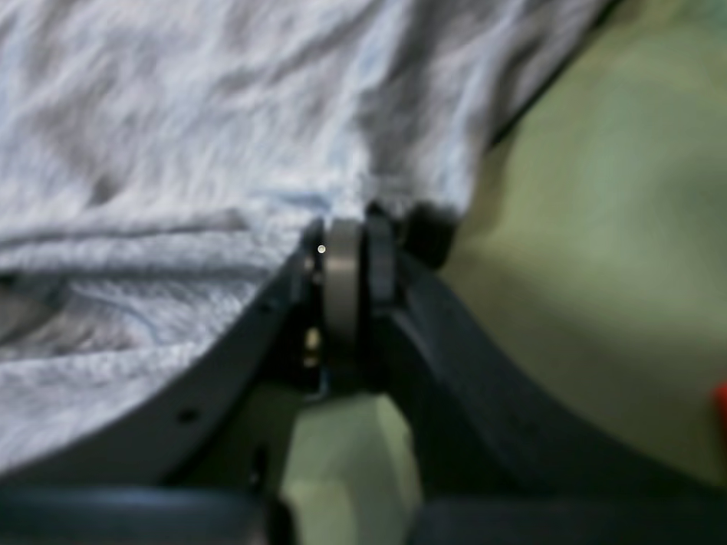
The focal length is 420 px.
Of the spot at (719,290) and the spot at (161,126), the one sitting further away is the spot at (161,126).
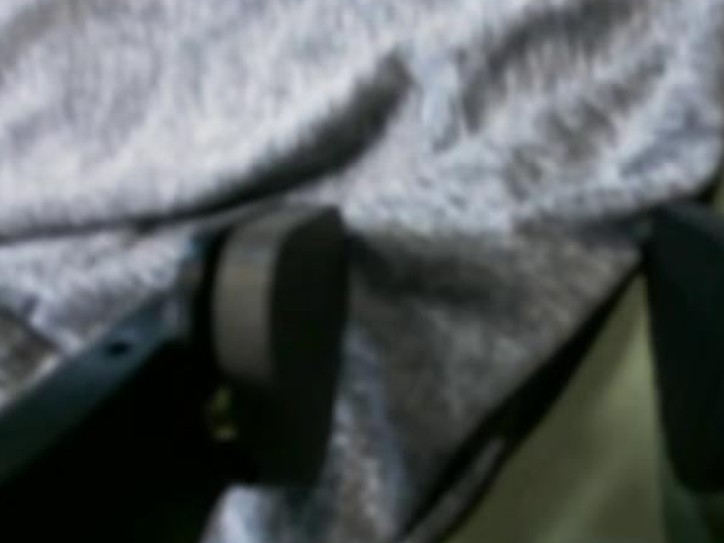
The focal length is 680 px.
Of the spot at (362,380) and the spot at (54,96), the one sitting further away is the spot at (54,96).
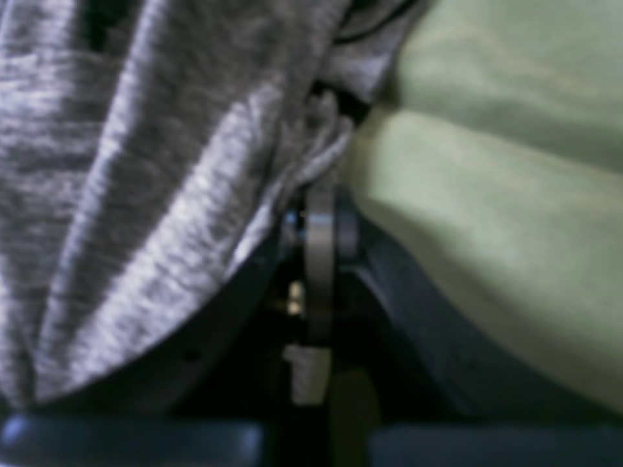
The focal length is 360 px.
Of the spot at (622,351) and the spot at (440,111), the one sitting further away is the spot at (440,111).
